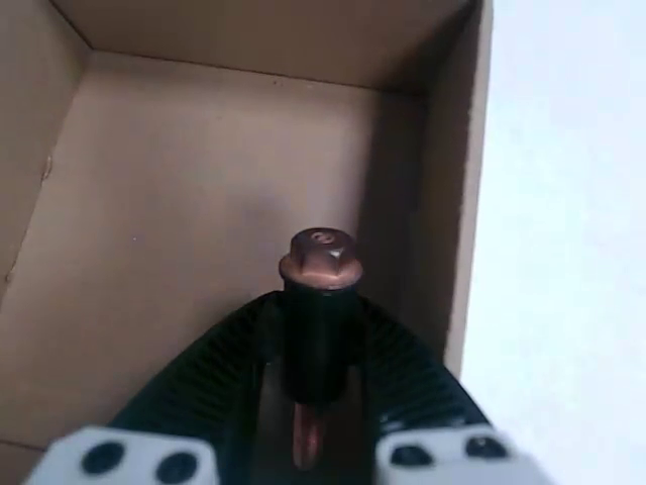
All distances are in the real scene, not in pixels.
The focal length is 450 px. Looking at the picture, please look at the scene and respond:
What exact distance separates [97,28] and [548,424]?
23.5 centimetres

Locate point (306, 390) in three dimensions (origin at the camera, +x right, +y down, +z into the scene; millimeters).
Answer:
(-7, 41, 128)

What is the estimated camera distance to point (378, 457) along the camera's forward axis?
0.255 feet

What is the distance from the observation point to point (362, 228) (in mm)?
184

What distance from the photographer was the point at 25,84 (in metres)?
0.175

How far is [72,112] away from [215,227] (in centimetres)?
8.4

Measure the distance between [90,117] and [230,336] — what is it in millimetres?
139

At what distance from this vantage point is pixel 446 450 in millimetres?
78

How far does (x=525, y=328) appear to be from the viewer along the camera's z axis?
0.565 feet

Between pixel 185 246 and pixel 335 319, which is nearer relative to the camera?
pixel 335 319

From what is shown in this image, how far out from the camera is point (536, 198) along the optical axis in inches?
7.31

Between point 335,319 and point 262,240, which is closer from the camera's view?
point 335,319

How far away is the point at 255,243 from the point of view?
18.2 cm

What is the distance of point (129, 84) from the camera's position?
0.201 m

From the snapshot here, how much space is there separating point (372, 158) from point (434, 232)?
5.2 centimetres

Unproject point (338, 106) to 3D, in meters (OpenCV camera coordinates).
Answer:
(0.003, -0.059, 0.198)

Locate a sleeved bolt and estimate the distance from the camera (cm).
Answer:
(321,265), 11.6 cm
